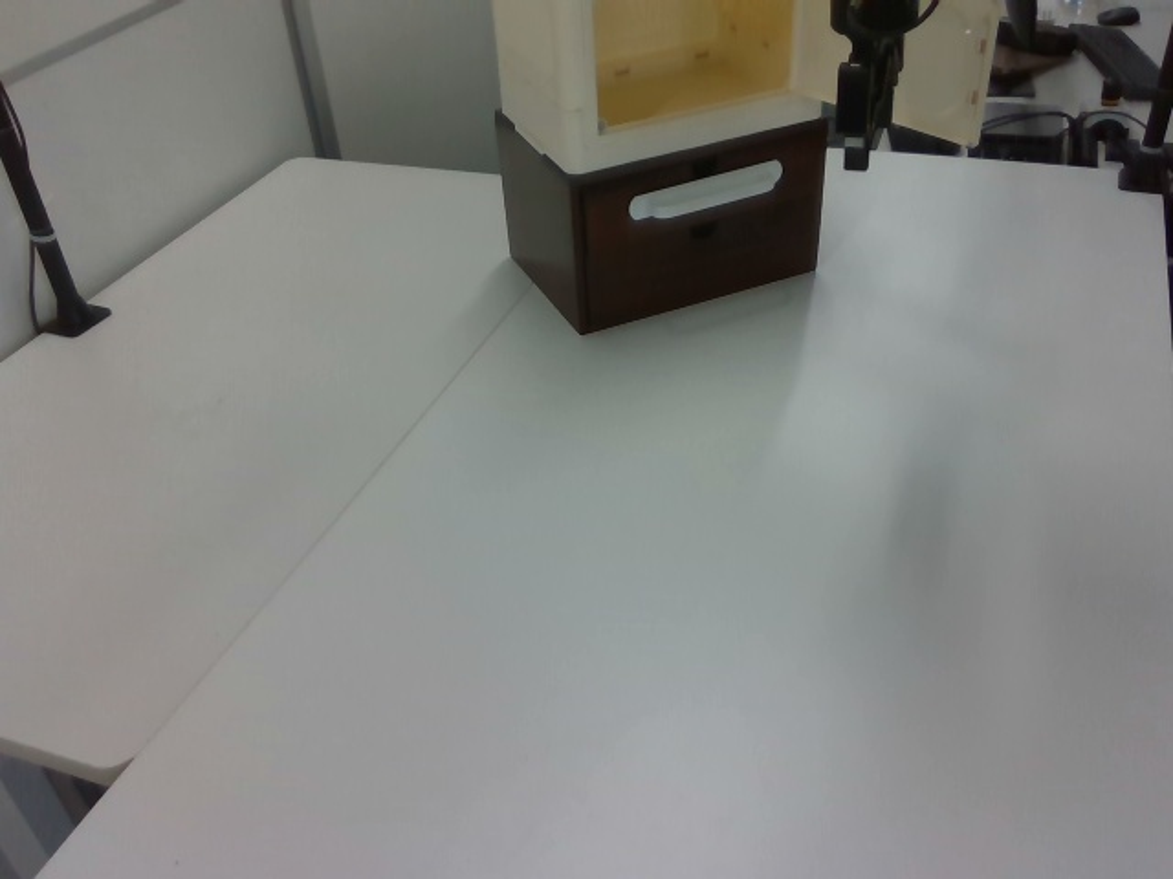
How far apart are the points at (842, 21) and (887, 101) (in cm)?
13.1
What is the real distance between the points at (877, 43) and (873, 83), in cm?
3.8
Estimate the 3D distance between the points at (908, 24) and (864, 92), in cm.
6.9
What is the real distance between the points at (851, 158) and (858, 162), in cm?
0.7
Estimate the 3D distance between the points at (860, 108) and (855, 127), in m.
0.02
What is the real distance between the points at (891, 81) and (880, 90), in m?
0.08
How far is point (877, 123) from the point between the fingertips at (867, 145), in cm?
4.3
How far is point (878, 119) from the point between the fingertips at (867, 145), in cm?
4.4
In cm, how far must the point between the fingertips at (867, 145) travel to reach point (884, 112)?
4.6
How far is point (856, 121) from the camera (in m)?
0.97
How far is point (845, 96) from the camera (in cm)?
95.6
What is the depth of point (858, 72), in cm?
94.2
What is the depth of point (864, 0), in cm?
93.2
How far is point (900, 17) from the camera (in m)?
0.94
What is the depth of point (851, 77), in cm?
94.6
